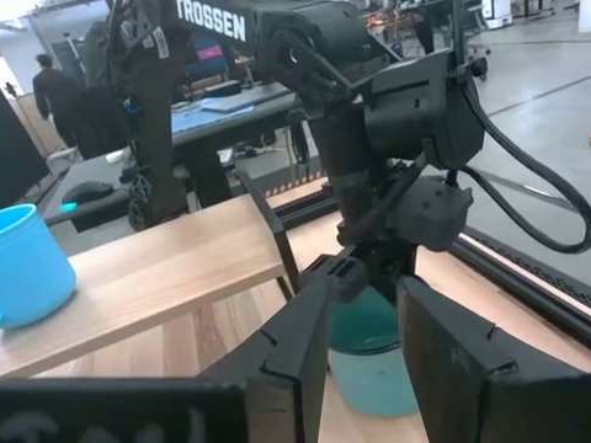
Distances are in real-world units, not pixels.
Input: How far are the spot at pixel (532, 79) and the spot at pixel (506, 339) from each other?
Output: about 474 cm
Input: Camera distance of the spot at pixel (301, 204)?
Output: about 77 cm
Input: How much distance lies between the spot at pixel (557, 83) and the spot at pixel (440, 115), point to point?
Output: about 434 cm
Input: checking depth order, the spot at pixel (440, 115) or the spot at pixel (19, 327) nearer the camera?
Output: the spot at pixel (440, 115)
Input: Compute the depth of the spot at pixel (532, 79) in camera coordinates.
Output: about 388 cm
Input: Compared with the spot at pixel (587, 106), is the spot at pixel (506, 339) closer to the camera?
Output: yes
